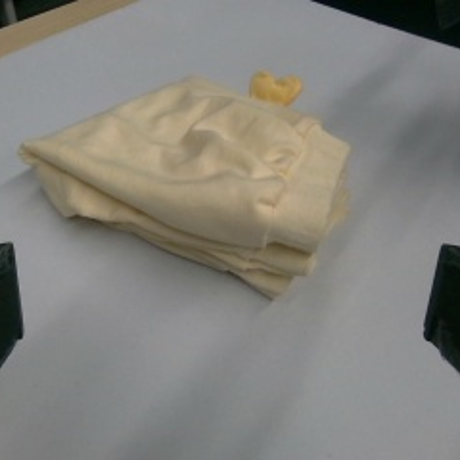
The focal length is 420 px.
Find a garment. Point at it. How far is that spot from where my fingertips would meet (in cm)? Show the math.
Where the fingertips would meet: pixel (221, 257), depth ~ 11.4 cm
Garment: pixel (202, 181), depth ~ 22.9 cm
Ahead = object depth - fingertip depth = 22.9 - 11.4 = 11.5 cm
Right of the fingertips ~ -0.1 cm
Down from the fingertips ~ -3.4 cm
Straight-line distance = sqrt(ahead**2 + right**2 + down**2) = sqrt(11.5**2 + (-0.1)**2 + (-3.4)**2) = 12.0 cm
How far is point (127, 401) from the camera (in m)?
0.211
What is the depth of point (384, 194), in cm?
31.9
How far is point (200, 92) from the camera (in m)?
0.332
